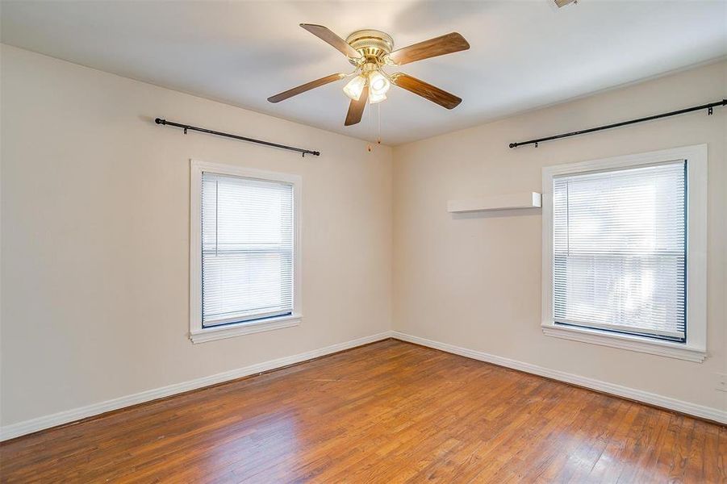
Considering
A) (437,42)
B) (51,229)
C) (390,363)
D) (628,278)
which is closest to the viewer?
(437,42)

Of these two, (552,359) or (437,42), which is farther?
(552,359)

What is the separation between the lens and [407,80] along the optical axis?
236 centimetres

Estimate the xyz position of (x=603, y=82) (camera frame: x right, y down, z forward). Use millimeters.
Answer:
(2063, -1367, 3080)

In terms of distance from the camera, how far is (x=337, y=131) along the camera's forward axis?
14.6 ft

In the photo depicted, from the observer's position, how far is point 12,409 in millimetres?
2510

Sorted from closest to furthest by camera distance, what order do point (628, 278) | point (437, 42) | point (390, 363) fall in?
point (437, 42) → point (628, 278) → point (390, 363)

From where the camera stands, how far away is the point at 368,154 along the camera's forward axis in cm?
496

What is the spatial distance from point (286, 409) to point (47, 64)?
3.22m

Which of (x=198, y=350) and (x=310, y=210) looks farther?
(x=310, y=210)

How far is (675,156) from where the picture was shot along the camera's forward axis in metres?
2.91

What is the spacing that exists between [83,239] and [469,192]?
3.84m

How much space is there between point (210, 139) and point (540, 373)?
13.3 ft

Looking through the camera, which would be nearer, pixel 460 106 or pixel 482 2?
pixel 482 2

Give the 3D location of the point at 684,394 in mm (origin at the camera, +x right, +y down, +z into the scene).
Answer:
(2571, 1218, 2875)

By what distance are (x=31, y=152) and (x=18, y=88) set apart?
0.45 metres

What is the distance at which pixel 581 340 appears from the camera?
343 centimetres

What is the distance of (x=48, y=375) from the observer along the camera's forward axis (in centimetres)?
265

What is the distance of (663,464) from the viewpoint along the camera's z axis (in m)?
2.24

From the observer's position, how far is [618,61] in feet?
8.92

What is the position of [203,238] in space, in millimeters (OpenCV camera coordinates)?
(-1535, -35, 3449)

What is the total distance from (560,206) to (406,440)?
2.65 m

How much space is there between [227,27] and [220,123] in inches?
54.5
